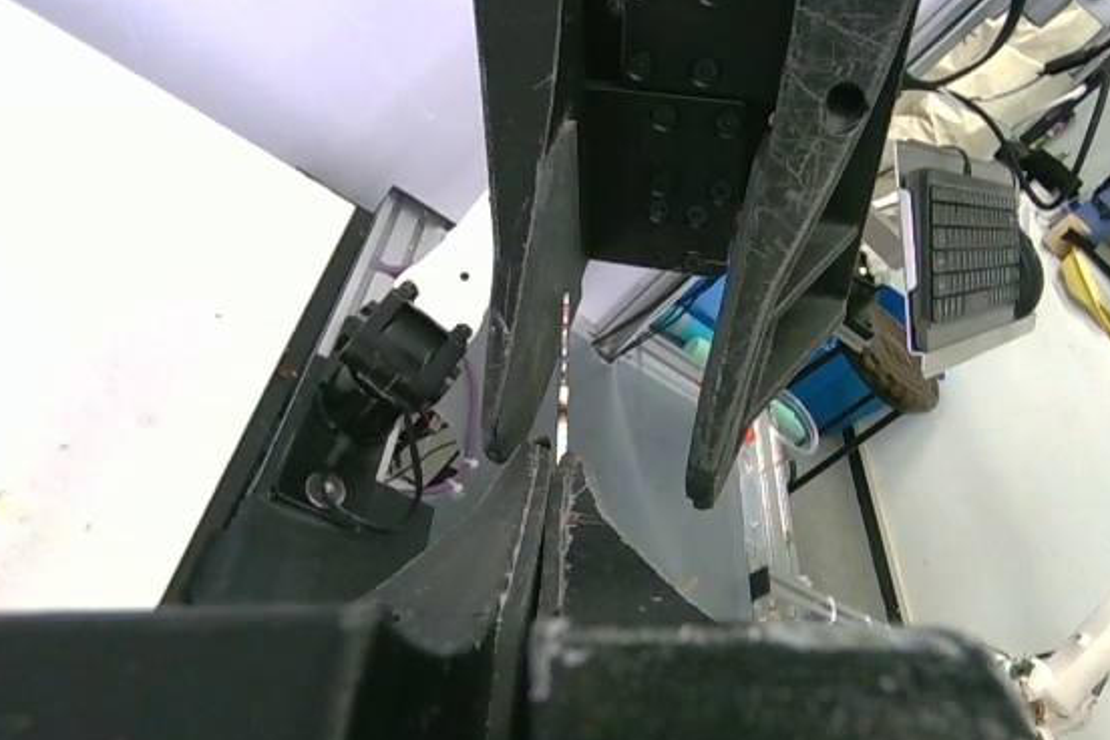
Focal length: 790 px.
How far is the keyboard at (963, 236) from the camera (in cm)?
71.1
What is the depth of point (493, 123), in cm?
15.9
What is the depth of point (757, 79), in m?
0.16
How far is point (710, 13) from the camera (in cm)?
15.6
